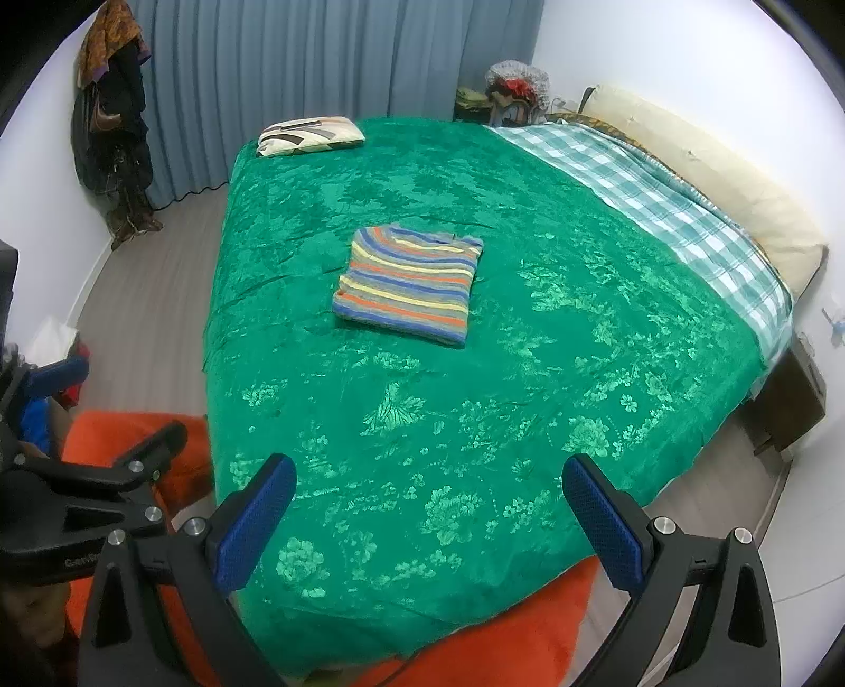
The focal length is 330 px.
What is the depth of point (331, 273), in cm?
51.5
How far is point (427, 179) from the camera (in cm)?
80.6
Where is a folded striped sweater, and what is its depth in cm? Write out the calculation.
Pixel: (410, 283)
Opposite edges: (346, 270), (470, 293)
Span in pixels = √((470 − 346)² + (293 − 270)²) = 126 px
Physical span ≈ 19.3 cm
Distance from the camera = focal length × physical span ÷ span in pixels = 330 × 19.3 ÷ 126 = 50.5 cm
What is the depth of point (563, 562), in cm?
28.7
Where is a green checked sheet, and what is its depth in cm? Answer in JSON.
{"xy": [660, 196], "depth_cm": 102.7}
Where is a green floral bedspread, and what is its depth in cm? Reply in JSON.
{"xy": [476, 423], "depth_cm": 37.0}
